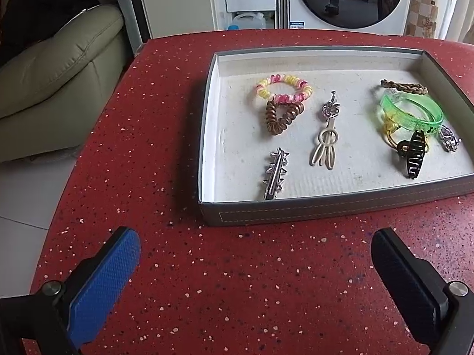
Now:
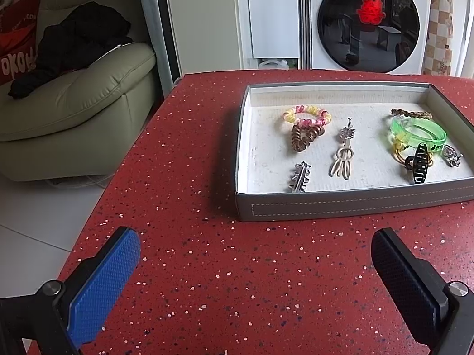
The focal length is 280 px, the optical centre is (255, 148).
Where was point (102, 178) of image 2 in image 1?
[77, 149]
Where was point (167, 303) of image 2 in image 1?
[138, 325]
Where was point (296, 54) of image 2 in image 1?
[273, 7]
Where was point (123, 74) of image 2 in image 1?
[88, 41]
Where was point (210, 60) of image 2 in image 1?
[180, 17]
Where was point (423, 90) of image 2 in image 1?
[417, 57]
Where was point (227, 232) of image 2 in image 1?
[195, 241]
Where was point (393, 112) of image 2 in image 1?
[383, 83]
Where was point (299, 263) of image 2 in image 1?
[277, 278]
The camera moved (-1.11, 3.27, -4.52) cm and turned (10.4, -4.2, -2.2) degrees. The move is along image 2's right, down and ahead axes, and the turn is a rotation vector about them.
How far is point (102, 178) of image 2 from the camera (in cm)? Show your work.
In image 1: (77, 149)
Lens distortion: too large to triangulate
Depth by eye: about 107.5 cm
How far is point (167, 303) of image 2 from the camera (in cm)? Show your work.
In image 1: (138, 325)
Lens distortion: too large to triangulate
Depth by eye: about 18.6 cm
